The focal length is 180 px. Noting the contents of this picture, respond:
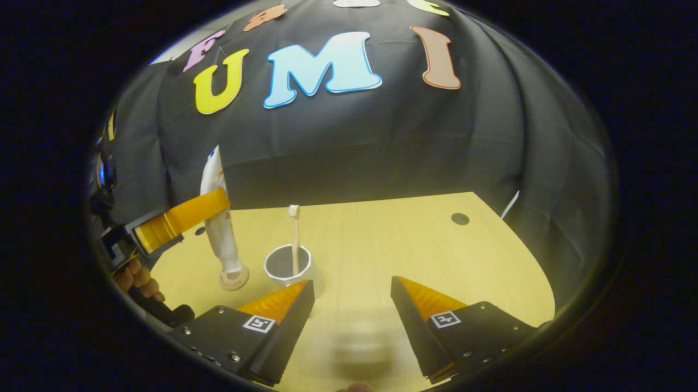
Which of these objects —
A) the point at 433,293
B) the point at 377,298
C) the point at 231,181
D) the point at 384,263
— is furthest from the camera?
the point at 231,181

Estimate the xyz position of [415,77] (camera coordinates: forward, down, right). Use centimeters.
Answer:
(35.6, -40.0, 18.8)

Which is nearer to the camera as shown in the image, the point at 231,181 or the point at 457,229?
the point at 457,229

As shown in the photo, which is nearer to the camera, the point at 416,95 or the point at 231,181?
the point at 416,95

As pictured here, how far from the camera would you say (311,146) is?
0.481 metres

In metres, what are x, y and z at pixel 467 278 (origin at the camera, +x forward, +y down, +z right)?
(0.250, 0.171, 0.226)

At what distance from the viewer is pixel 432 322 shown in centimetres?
6.2

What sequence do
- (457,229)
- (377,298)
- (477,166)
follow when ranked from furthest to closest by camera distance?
(477,166) > (457,229) > (377,298)

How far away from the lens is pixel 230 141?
0.482 m

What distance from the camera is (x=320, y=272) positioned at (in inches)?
12.77

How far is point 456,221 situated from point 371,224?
0.768 feet

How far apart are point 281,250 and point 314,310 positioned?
135 millimetres

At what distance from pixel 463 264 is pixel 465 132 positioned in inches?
17.29

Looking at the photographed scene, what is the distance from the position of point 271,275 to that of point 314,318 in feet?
0.382

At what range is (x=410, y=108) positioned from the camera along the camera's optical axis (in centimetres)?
40.9

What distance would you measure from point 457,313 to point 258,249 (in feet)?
1.469

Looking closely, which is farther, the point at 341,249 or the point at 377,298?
the point at 341,249

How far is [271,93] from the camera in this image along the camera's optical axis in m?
0.409

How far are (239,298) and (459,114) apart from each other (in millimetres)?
790

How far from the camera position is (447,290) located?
241 millimetres

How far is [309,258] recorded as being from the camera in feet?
0.804

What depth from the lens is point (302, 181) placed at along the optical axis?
0.537 meters

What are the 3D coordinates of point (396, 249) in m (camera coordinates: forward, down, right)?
(0.357, 0.121, 0.099)
